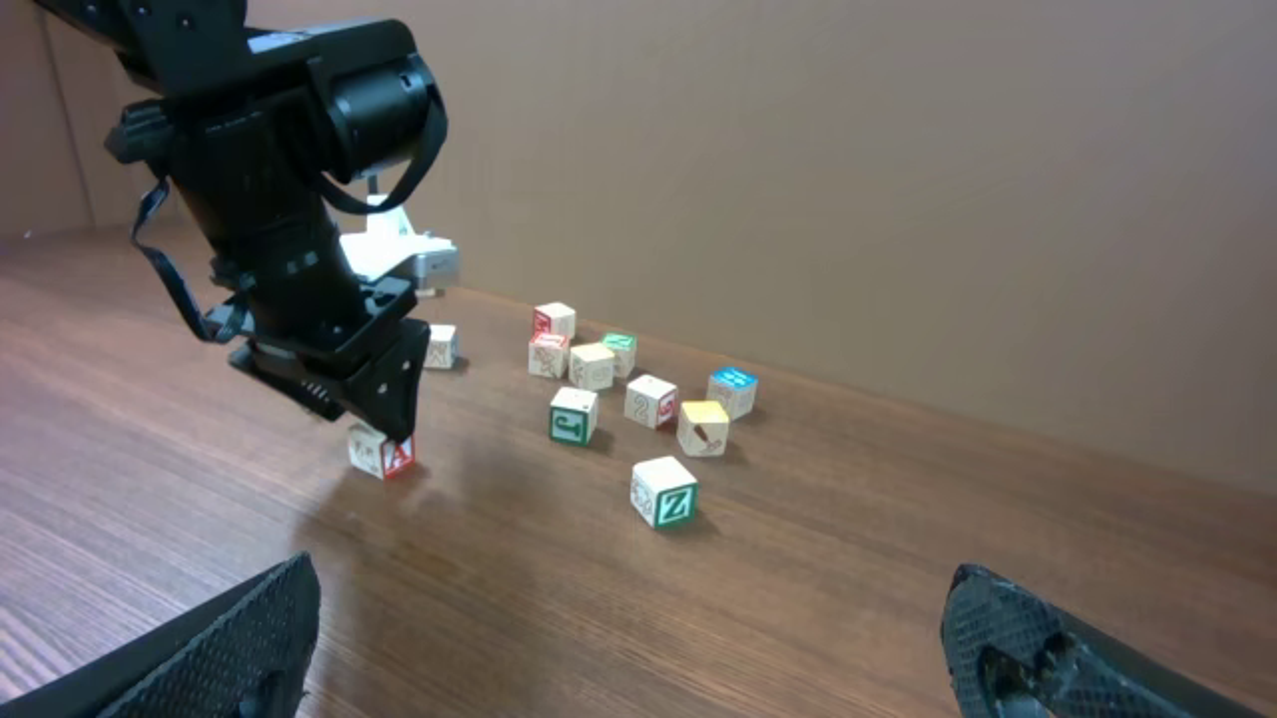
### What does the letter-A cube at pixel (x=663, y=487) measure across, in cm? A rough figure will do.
4 cm

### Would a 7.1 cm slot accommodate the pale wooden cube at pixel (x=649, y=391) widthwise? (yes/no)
yes

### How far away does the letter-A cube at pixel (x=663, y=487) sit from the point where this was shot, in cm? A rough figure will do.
39 cm

